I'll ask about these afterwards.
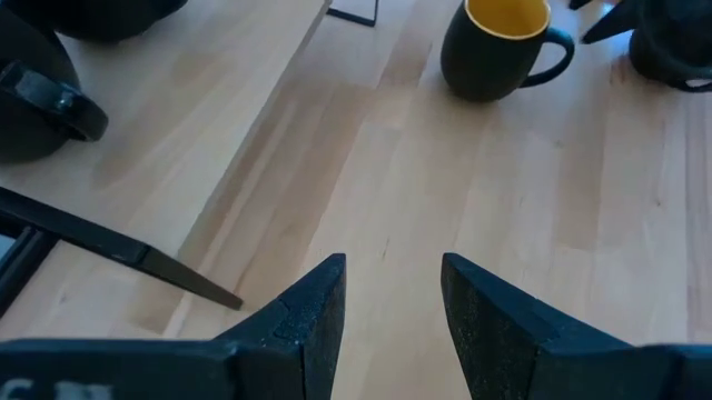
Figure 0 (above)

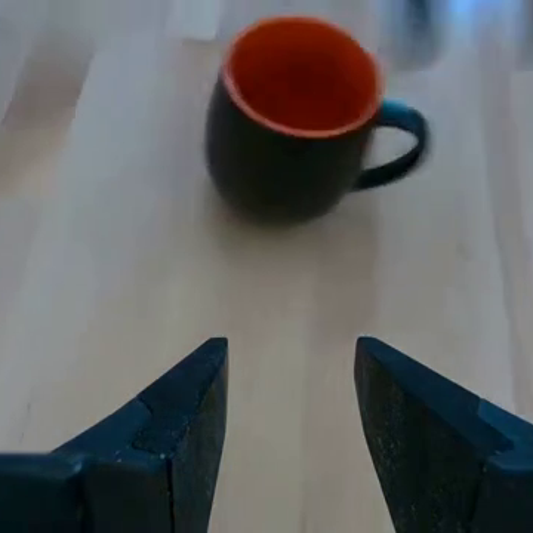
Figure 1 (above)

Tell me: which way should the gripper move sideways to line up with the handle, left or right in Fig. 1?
right
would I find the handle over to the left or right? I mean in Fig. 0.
left
